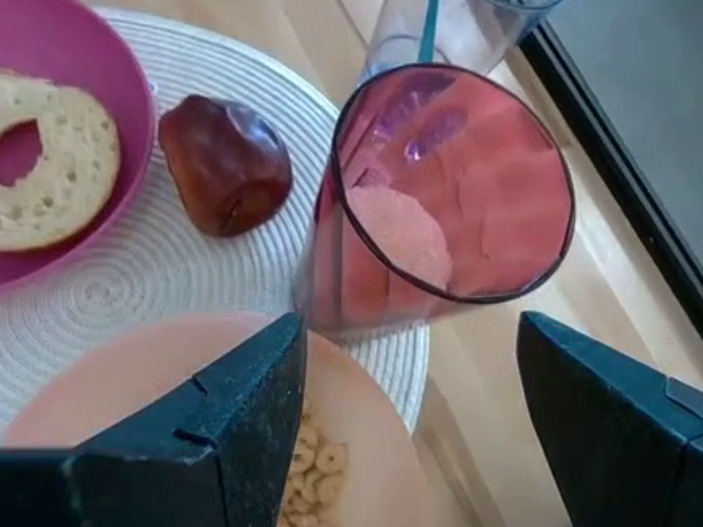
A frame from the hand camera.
Relative to the camera, the surface at x=75, y=84 sits at a depth of three hundred nine millimetres.
The surface at x=235, y=477 is at a depth of sixty-four millimetres.
The scene depth at the surface at x=362, y=206 is two hundred fifty-two millimetres.
